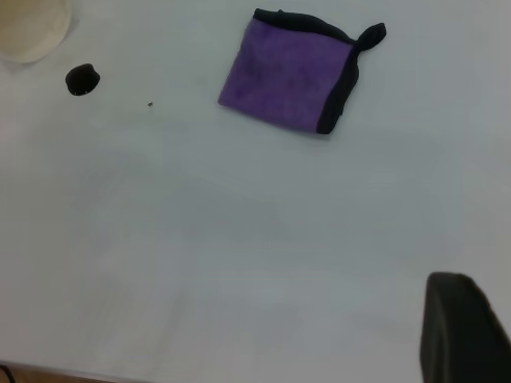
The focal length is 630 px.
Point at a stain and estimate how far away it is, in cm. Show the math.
Position in the image: (81, 80)
Edge pixels: (68, 87), (96, 73)
Span in the image = √((96 − 68)² + (87 − 73)²) = 31 px
Physical span ≈ 2.9 cm
Depth = focal length × physical span ÷ span in the image = 630 × 2.9 ÷ 31 = 58.9 cm
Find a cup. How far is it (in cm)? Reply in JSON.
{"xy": [17, 8], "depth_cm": 61.2}
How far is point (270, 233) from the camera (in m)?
0.515
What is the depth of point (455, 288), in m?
0.114
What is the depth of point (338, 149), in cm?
55.3
